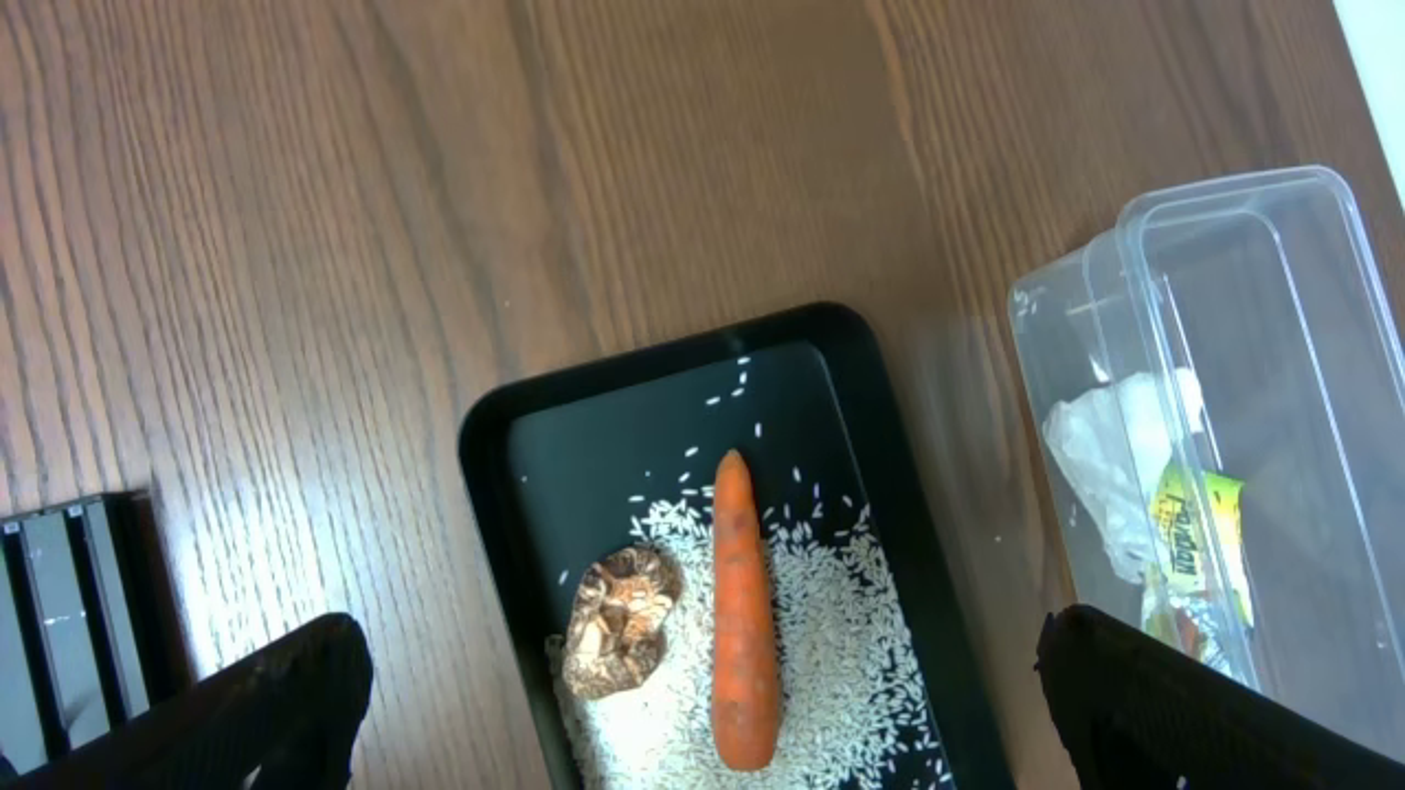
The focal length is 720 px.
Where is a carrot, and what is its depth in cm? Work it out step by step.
Position in the image: (743, 628)
Opposite edges: (716, 610), (771, 610)
Size in the image = 771 - 716 = 55 px
Physical size ≈ 2.5 cm
Distance from the camera = focal length · physical size / size in the image = 720 · 2.5 / 55 = 32.7 cm
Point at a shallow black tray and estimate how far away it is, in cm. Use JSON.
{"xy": [574, 439], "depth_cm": 32.3}
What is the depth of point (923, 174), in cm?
38.5
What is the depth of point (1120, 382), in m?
0.319
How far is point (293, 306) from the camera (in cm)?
30.5
